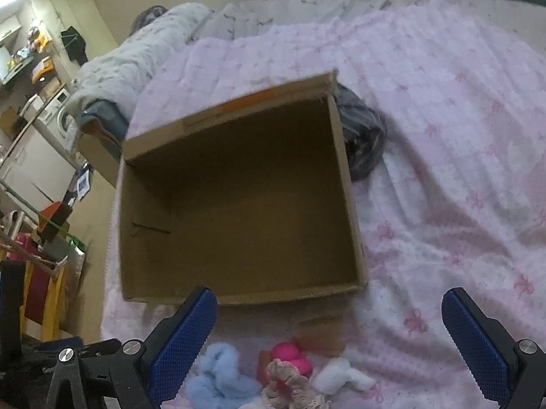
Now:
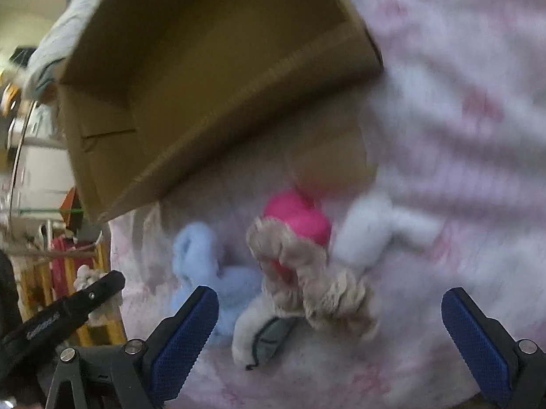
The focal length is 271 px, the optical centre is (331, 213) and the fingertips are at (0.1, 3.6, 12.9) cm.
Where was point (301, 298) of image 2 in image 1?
[288, 403]
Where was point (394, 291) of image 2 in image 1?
out of view
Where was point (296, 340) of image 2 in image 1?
out of view
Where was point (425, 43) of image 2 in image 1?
[396, 271]
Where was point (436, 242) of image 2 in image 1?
[371, 389]
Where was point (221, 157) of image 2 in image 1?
[248, 307]
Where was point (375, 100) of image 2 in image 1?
[356, 306]
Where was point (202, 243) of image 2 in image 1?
[231, 357]
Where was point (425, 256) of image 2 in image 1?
[363, 395]
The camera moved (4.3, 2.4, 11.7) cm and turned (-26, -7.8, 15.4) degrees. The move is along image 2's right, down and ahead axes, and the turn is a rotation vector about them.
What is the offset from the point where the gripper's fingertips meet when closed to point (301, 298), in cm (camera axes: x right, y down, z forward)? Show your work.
In image 1: (288, 403)
Lens distortion: significant, but it mostly cancels in the depth
With the camera's turn undone = (288, 403) rotated by (26, 7.8, -15.4) degrees = (358, 256)
Shift in x = 358 − 301 = 57 px
Pixels from centre = 358 − 331 = 27 px
Depth = (focal length × move right − pixels from centre × move ahead) ÷ shift = (271 × 4.3 − 27 × 11.7) ÷ 57 = (1165.3 − 315.9) ÷ 57 = 849.4 ÷ 57 = 14.9 cm
Right of the camera ≈ -1.7 cm
Down from the camera ≈ 4.9 cm
Offset = (right, down, depth) − fingertips = (-1.7, 4.9, 14.9) − (0.1, 3.6, 12.9) = (-1.8, 1.3, 2.0) cm
Between the fingers? no
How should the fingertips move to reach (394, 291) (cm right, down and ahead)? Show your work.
In image 1: out of view, so can't triangulate
Depth ≈ 14.5 cm
Right of the camera ≈ 3.5 cm
Down from the camera ≈ 4.4 cm
Offset = (right, down, depth) − fingertips = (3.5, 4.4, 14.5) − (0.1, 3.6, 12.9) = (3.4, 0.8, 1.6) cm
Between the fingers? maybe
